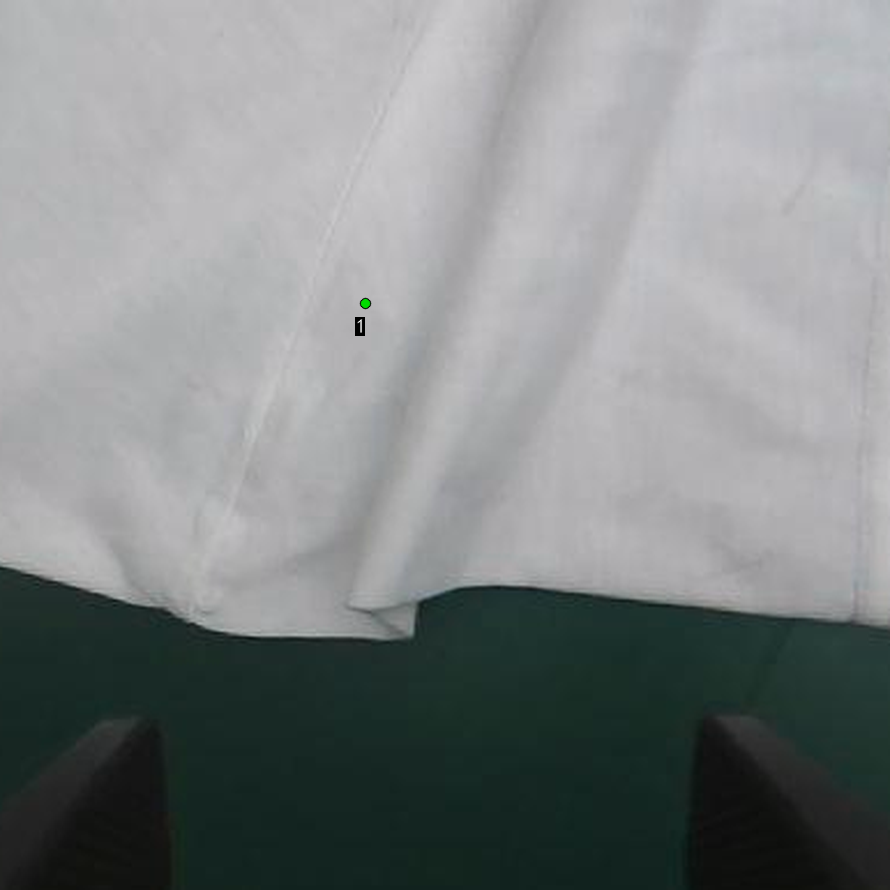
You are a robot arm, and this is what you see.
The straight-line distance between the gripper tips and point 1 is 5 inches.
